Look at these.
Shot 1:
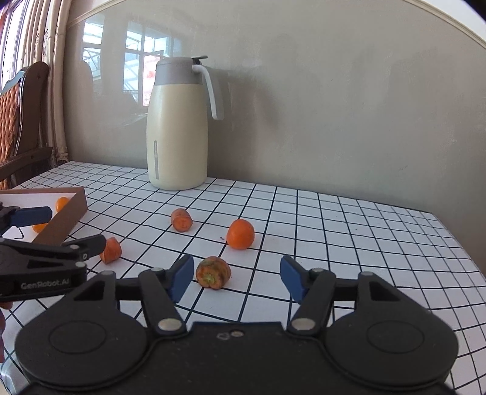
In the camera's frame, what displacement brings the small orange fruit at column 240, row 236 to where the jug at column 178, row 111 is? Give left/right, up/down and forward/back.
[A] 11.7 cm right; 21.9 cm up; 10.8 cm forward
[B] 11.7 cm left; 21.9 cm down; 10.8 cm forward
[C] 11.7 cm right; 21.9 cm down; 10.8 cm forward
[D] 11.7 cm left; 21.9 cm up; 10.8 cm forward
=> D
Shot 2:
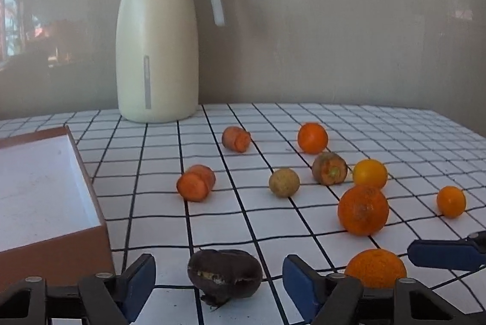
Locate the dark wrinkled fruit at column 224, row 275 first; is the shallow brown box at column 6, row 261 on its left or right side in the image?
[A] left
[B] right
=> A
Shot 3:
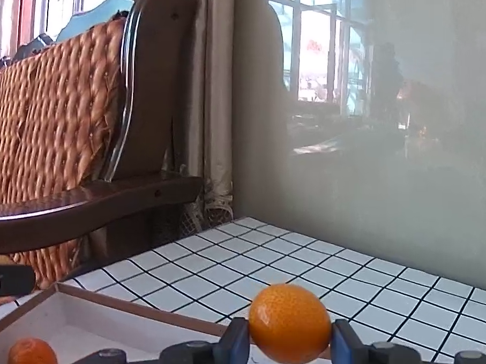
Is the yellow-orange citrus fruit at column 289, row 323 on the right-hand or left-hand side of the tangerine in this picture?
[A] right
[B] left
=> A
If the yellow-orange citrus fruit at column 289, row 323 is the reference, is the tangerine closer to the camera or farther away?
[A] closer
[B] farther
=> B
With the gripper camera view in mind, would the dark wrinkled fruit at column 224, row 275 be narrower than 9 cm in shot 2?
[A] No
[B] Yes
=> B
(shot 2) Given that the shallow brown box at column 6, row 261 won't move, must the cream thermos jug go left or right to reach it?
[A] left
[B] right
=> A
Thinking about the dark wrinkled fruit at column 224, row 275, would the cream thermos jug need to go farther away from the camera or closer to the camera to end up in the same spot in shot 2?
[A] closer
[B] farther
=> A
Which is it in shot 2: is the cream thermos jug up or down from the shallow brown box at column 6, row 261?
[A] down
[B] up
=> B
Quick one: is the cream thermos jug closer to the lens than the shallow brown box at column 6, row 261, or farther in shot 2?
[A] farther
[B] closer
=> A
